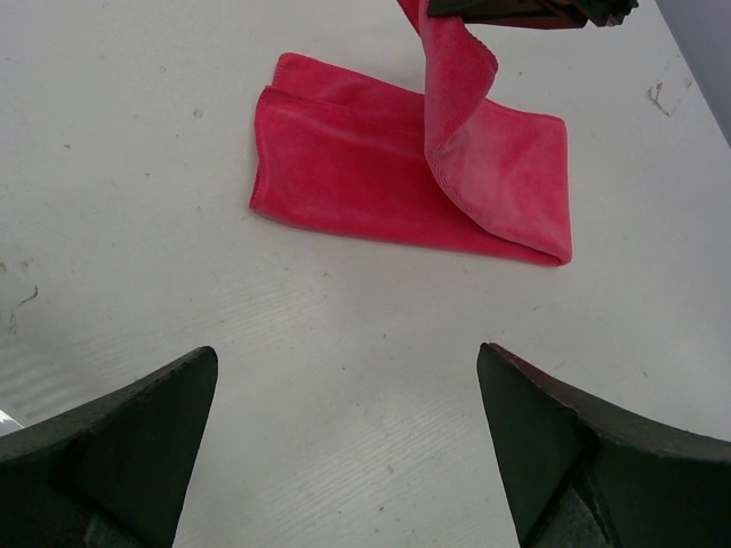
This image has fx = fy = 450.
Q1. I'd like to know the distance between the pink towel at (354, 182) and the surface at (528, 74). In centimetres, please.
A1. about 26.3 cm

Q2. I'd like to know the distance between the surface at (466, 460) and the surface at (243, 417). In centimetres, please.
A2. about 18.7 cm

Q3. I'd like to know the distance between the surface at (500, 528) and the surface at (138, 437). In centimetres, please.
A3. about 36.1 cm

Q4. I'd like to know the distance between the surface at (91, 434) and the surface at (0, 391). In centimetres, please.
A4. about 28.1 cm

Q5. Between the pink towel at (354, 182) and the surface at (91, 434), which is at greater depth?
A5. the pink towel at (354, 182)

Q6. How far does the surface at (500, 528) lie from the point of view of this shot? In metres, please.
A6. about 0.369 m

